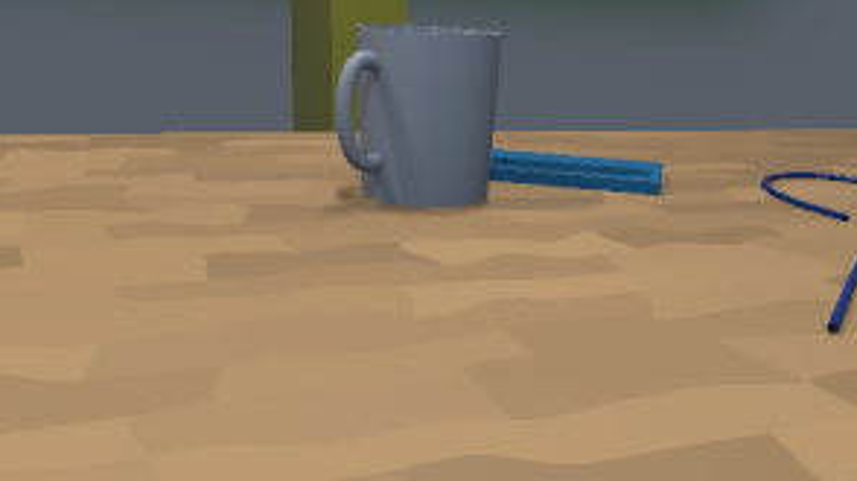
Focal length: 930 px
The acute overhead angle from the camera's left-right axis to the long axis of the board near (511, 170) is 14°.
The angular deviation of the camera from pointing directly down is 75°.
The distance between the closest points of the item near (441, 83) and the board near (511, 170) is 1.9 cm.
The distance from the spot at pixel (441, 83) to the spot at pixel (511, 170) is 11.9 cm.
